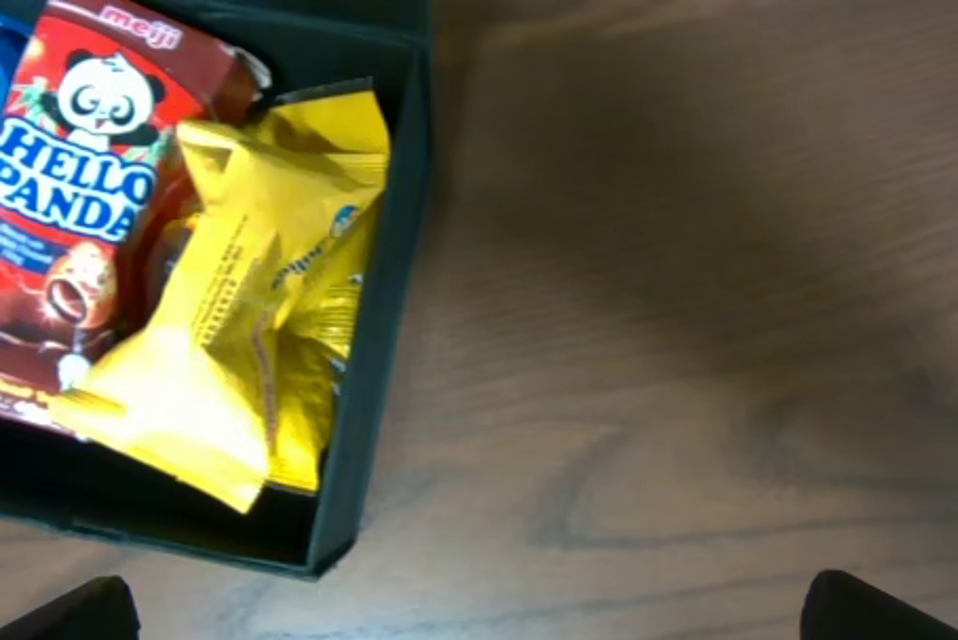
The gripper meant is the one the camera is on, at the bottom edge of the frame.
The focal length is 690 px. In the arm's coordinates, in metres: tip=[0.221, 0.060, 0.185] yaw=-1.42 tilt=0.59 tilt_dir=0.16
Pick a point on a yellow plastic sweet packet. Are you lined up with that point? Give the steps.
Yellow plastic sweet packet: pixel (176, 400)
Spot straight below the gripper: (461, 533)
Gap right in the picture ≈ -0.083 m
Gap up in the picture ≈ 0.044 m
Picture right, in the arm's axes = (cos(yaw), sin(yaw)) = (cos(-1.42), sin(-1.42)) = (0.150, -0.989)
Picture up, in the arm's axes = (-sin(yaw), cos(yaw)) = (0.989, 0.150)
Move = gap right * picture right + gap up * picture up = -0.083 * (0.150, -0.989) + 0.044 * (0.989, 0.150) = (0.031, 0.089) m
New position = tip + move = (0.221, 0.060) + (0.031, 0.089) = (0.252, 0.149) m
Distance to move = sqrt(0.031^2 + 0.089^2) = 0.094 m
Lined up (within 0.02 m)? 0.094 >= 0.02, so no
